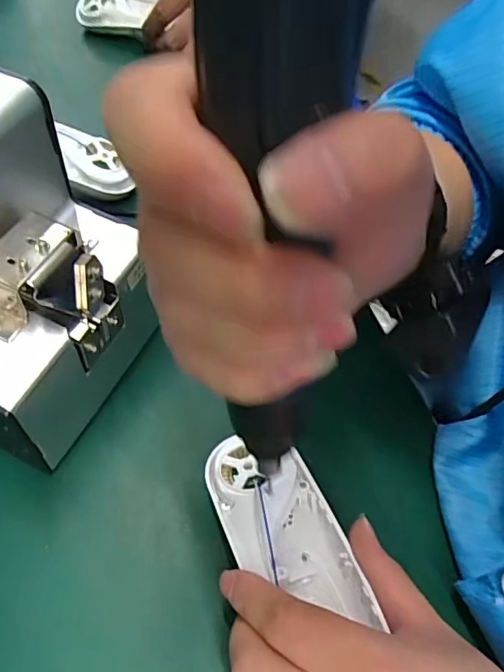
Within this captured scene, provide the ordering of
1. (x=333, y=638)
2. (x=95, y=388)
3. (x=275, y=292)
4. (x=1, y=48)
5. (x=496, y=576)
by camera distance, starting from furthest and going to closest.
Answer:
(x=1, y=48) → (x=95, y=388) → (x=496, y=576) → (x=333, y=638) → (x=275, y=292)

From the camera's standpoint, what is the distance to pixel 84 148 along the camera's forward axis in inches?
15.11

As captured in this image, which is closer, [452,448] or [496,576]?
[496,576]

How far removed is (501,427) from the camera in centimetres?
30.2

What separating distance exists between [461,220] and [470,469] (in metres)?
0.137

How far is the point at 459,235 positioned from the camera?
0.301m

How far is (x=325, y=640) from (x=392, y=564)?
0.060m

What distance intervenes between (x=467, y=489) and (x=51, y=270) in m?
0.247

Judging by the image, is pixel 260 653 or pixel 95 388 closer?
pixel 260 653

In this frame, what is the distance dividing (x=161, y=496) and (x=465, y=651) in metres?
0.159

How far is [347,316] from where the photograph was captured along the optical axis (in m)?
0.143

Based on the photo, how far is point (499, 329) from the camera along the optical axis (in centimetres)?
31.2

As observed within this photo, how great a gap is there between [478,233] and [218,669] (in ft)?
0.877

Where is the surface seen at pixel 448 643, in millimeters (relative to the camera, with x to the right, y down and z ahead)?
(71, 114, 187)

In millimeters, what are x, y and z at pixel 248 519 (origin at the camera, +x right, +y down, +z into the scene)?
(-3, 93, 248)

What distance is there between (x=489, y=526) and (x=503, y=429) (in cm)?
5.8

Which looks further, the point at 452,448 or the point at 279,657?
the point at 452,448

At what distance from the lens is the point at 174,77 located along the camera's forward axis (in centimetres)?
12.3

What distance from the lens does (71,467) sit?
10.88 inches

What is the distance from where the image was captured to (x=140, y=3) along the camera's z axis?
51.6 cm

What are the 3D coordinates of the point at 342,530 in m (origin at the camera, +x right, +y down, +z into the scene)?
(0.041, 0.092, 0.237)

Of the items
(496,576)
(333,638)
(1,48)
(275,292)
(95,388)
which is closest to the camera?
(275,292)

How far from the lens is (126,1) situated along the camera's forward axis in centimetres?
51.6
